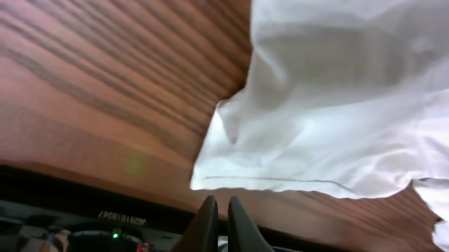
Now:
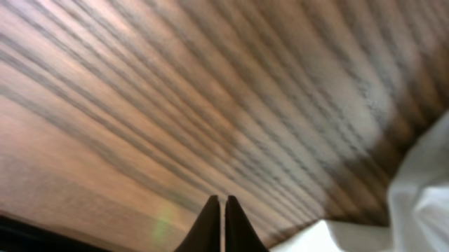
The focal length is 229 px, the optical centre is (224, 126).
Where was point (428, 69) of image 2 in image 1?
out of view
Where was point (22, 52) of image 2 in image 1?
out of view
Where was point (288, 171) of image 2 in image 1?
[201, 67]
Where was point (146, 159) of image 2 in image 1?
[74, 70]
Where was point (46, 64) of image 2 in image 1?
out of view
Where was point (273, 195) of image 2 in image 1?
[199, 97]
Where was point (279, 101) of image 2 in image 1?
out of view
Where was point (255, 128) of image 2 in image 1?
[154, 21]
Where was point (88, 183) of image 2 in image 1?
[34, 105]
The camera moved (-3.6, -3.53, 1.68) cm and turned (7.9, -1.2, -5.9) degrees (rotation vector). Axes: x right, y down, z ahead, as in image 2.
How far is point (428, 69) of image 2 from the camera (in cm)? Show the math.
Same point in image 1: out of view, so can't triangulate
Estimated depth ≈ 6.8 cm
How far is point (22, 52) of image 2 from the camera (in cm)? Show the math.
Same point in image 1: out of view, so can't triangulate
Estimated depth ≈ 7.1 cm
